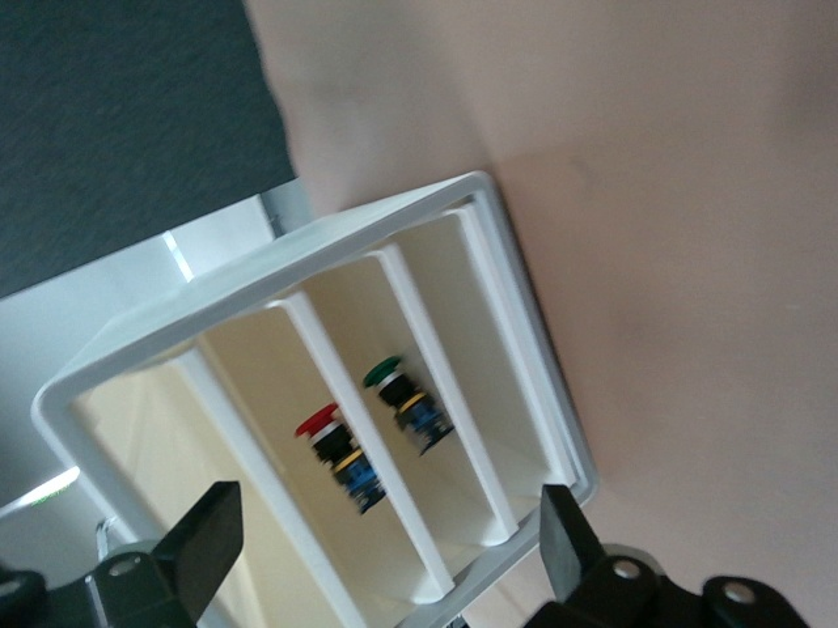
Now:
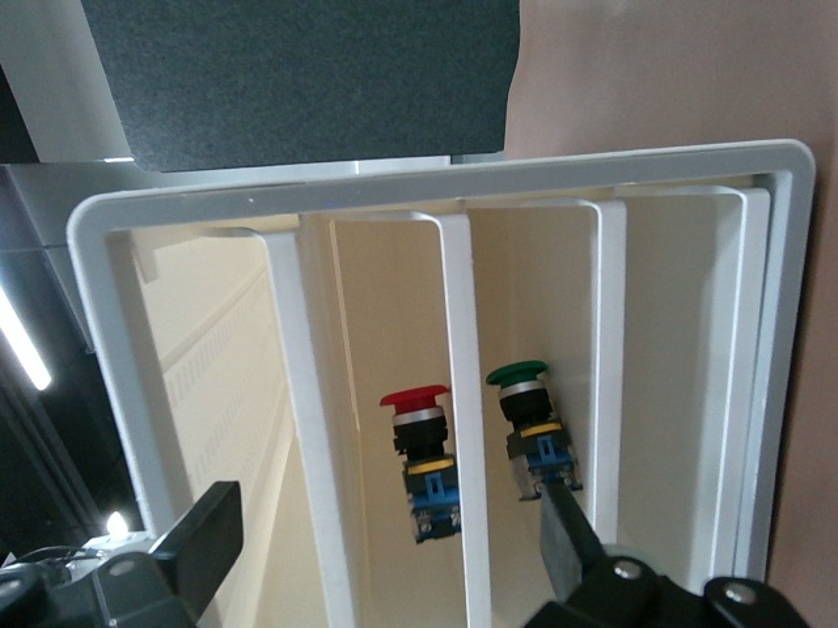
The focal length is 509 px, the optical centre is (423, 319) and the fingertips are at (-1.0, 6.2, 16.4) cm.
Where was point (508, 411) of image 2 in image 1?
[387, 399]
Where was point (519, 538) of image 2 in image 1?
[431, 481]
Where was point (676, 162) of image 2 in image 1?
[413, 210]
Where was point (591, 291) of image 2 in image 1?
[399, 304]
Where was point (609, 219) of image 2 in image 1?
[390, 256]
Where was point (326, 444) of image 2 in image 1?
[272, 475]
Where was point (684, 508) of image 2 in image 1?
[519, 402]
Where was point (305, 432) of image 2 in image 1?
[256, 472]
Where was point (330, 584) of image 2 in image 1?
[316, 566]
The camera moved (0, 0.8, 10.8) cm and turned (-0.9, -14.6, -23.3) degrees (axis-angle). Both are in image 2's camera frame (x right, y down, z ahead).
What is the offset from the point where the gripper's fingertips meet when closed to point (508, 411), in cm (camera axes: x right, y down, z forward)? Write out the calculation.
Same point in image 1: (387, 399)
Lens distortion: small, but the shift is too small to rely on once the turn is undone
Depth ≈ 30.3 cm
Right of the camera = (x - centre x) · depth / focal length = (508 - 423) · 30.3 / 509 = 5.1 cm
Down from the camera = (y - centre y) · depth / focal length = (411 - 319) · 30.3 / 509 = 5.5 cm
Offset = (right, down, depth) - fingertips = (5.1, 5.5, 30.3) - (-1.0, 6.2, 16.4) = (6.1, -0.7, 13.9) cm
Between the fingers? no
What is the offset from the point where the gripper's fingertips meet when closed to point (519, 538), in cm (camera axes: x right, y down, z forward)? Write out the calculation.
Same point in image 1: (431, 481)
Lens distortion: small
Corrected for the turn = (431, 481) rotated by (0.9, 14.6, 23.3) degrees = (494, 492)
Disparity in y = 492 - 538 = -46 px
Pixels from centre = 492 - 319 = 173 px
Depth = (focal length · move down - pixels from centre · move ahead) / disparity = (509 · 0.8 - 173 · 10.8) / (-46) = (407.2 - 1868.4) / (-46) = -1461.2 / (-46) = 31.8 cm
Right of the camera = (x - centre x) · depth / focal length = (519 - 423) · 31.8 / 509 = 6.0 cm
Down from the camera = (y - centre y) · depth / focal length = (538 - 319) · 31.8 / 509 = 13.7 cm
Offset = (right, down, depth) - fingertips = (6.0, 13.7, 31.8) - (-1.0, 6.2, 16.4) = (7.0, 7.5, 15.4) cm
Between the fingers? no
